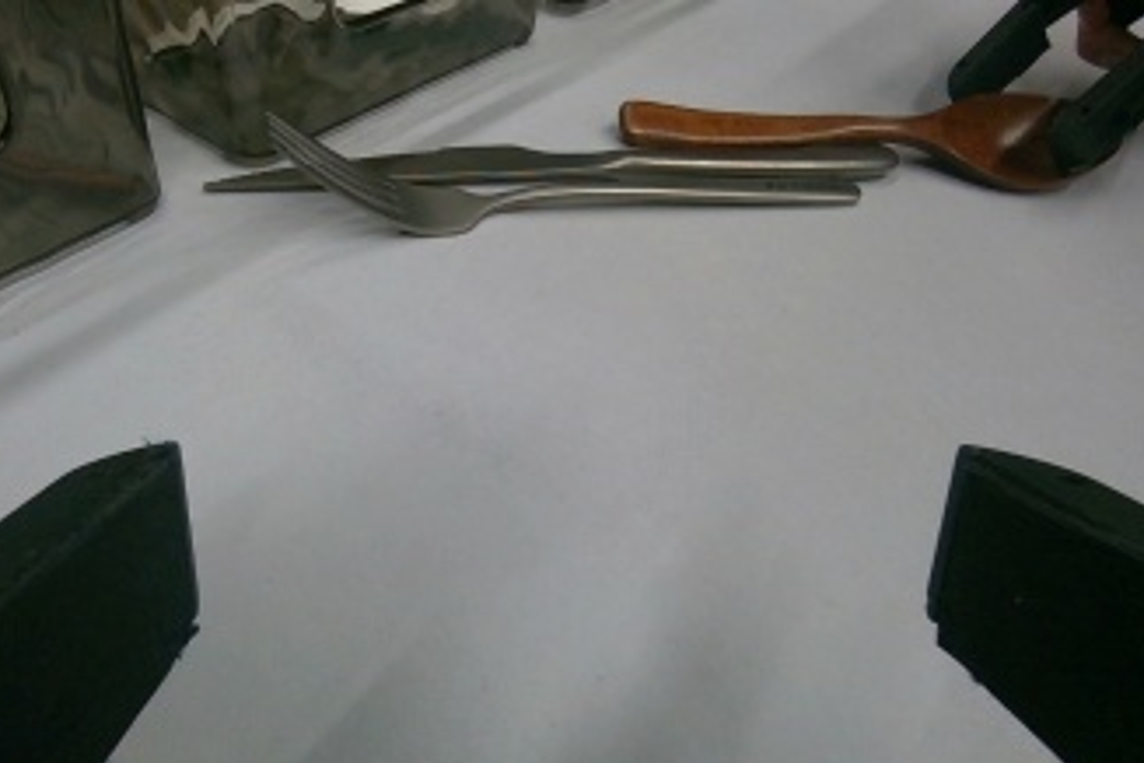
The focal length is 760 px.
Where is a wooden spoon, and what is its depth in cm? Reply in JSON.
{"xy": [984, 131], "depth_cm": 26.7}
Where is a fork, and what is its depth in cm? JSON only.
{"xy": [435, 211], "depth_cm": 21.6}
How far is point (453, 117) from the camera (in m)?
0.257
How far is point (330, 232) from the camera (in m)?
0.208
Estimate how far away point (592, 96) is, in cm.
28.0
